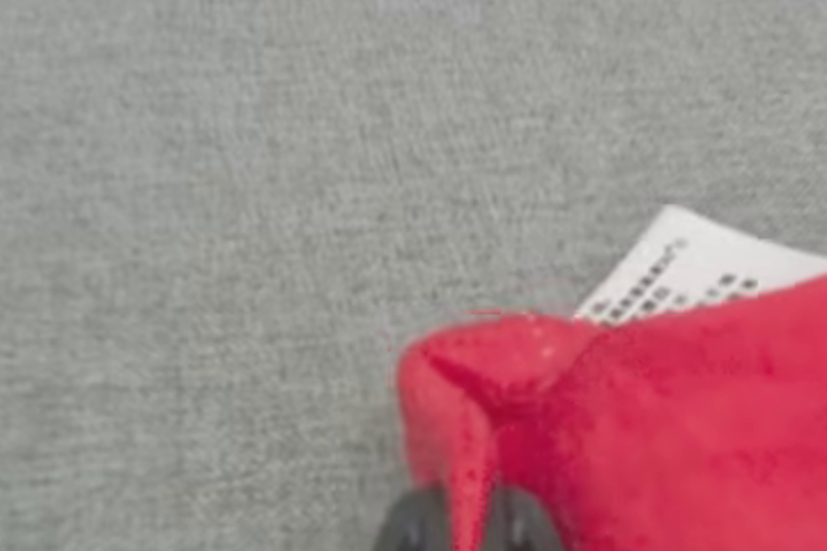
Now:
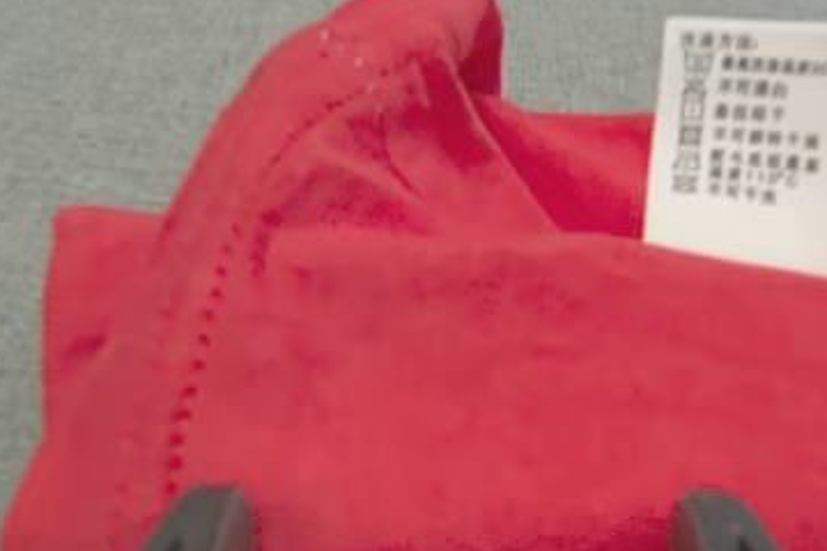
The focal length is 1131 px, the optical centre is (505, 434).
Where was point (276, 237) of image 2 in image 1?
moved
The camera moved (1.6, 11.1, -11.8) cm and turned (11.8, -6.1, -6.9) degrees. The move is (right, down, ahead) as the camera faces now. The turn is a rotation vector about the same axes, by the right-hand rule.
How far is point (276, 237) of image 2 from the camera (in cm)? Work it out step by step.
In image 1: it moved, so can't triangulate
Depth by eye ≈ 12.2 cm
